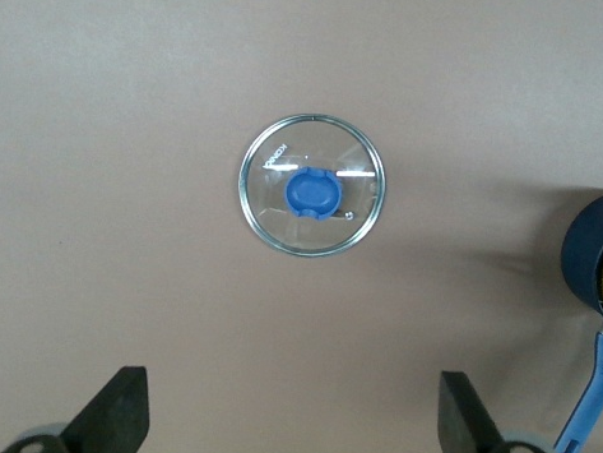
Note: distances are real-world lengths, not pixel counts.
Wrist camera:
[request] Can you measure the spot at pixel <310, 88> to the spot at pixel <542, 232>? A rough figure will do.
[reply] 343 mm
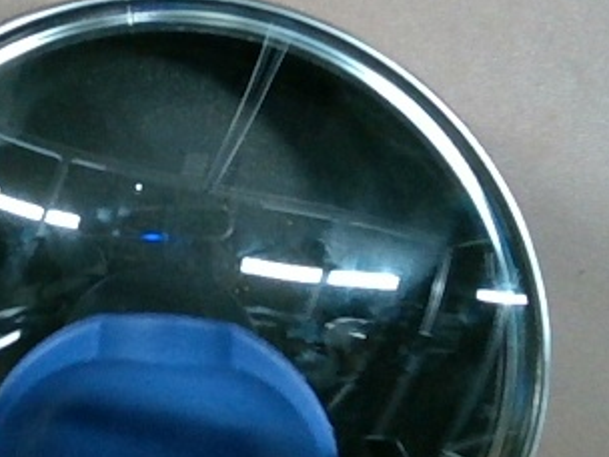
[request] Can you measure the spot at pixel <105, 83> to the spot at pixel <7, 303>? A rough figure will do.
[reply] 58 mm
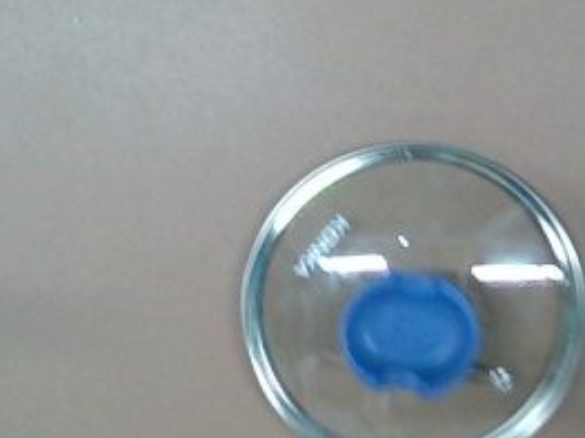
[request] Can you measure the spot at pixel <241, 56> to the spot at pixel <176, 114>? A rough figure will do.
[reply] 43 mm
